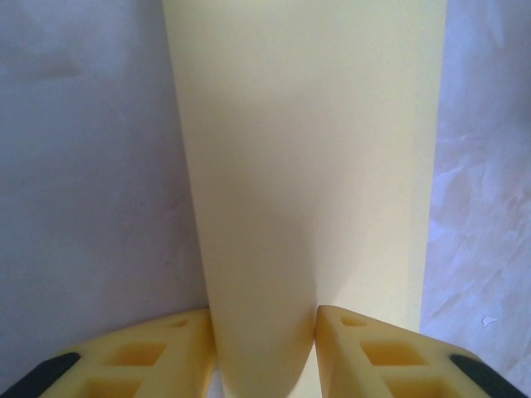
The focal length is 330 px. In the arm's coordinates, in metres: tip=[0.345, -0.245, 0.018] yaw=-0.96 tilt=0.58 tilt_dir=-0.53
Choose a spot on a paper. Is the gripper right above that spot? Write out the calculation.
Paper: pixel (307, 166)
Spot straight below the gripper: (259, 317)
Offset right in the picture ≈ 0.016 m
Offset up in the picture ≈ 0.044 m
Picture right, in the arm's axes = (cos(yaw), sin(yaw)) = (cos(-0.96), sin(-0.96)) = (0.574, -0.819)
Picture up, in the arm's axes = (-sin(yaw), cos(yaw)) = (0.819, 0.574)
Move = offset right × picture right + offset up × picture up = 0.016 × (0.574, -0.819) + 0.044 × (0.819, 0.574) = (0.045, 0.012) m
Target = tip + move = (0.345, -0.245) + (0.045, 0.012) = (0.390, -0.233) m
Length of the move = √(0.045² + 0.012²) = 0.047 m
Lined up (within 0.02 m)? 0.047 ≥ 0.02, so no
